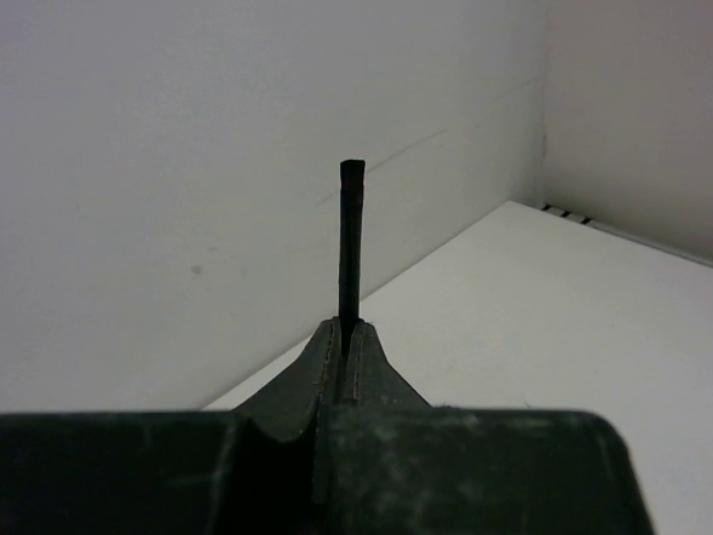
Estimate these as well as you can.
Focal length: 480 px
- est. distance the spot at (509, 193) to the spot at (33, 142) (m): 0.551
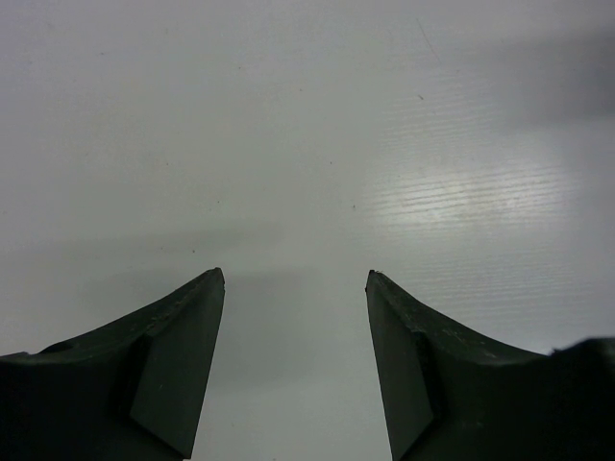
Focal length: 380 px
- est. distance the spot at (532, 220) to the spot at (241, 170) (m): 0.214
